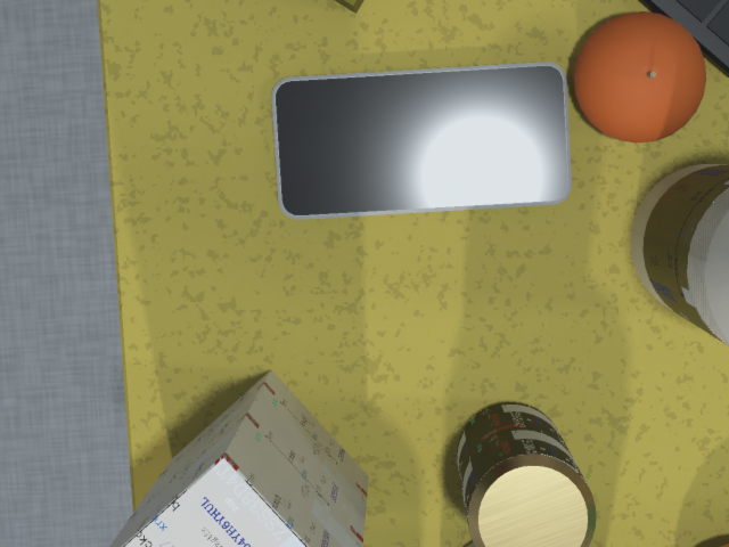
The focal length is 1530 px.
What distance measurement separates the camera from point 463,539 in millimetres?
765

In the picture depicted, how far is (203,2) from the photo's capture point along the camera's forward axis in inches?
29.34

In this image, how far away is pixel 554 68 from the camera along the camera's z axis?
2.414ft

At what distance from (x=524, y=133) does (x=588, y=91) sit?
0.156ft

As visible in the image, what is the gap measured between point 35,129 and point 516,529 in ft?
2.78

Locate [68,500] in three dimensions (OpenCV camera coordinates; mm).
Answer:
(-268, 206, 1389)

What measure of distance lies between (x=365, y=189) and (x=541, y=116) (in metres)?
0.09

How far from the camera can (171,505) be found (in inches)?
21.92

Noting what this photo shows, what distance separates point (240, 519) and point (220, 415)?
0.21 meters

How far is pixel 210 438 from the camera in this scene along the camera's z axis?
68.2 centimetres

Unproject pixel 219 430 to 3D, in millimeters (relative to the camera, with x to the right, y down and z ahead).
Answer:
(-64, 70, 680)

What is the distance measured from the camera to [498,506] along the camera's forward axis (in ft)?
2.06

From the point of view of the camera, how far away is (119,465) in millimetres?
1385

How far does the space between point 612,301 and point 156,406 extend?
232 millimetres

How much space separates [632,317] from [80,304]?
731 mm

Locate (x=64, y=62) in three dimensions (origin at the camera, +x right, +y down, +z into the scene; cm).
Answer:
(-26.5, -18.7, 135.5)

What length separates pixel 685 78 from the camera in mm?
691

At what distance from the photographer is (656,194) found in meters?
0.72
